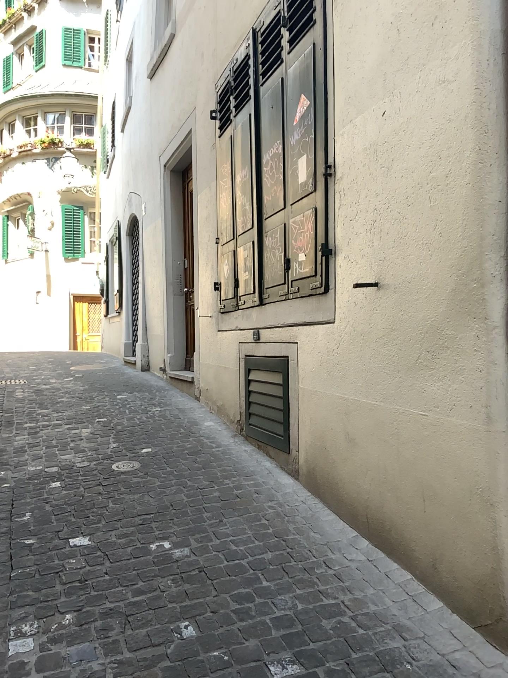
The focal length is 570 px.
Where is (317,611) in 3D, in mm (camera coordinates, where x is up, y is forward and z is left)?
(-1072, 2213, -244)

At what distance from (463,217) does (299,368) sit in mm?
1641

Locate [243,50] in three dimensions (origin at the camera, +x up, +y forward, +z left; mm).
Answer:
(2223, 4398, 90)

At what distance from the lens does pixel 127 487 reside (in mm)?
3467

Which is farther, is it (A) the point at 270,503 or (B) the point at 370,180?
(A) the point at 270,503

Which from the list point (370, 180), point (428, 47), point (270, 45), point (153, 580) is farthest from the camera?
point (270, 45)

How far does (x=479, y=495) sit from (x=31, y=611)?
1.76 metres

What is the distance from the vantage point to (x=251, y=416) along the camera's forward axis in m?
4.29

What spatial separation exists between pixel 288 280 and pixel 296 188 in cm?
57

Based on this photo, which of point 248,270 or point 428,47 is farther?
point 248,270

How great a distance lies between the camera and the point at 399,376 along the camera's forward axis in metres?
2.49

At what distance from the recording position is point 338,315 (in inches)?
118

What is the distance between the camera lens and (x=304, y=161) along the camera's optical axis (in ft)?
11.0

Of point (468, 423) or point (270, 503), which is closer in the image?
point (468, 423)

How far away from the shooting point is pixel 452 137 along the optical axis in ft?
6.97

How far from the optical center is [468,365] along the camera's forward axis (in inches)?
83.0

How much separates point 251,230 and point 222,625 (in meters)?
2.81

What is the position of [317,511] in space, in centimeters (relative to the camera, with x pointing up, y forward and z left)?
(-95, 311, -34)

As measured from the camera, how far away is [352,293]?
2863 millimetres

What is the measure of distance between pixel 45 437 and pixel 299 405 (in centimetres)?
221

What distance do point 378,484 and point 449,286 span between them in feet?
3.42

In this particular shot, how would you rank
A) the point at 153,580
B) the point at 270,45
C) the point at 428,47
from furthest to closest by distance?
1. the point at 270,45
2. the point at 153,580
3. the point at 428,47

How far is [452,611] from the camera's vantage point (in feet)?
7.27
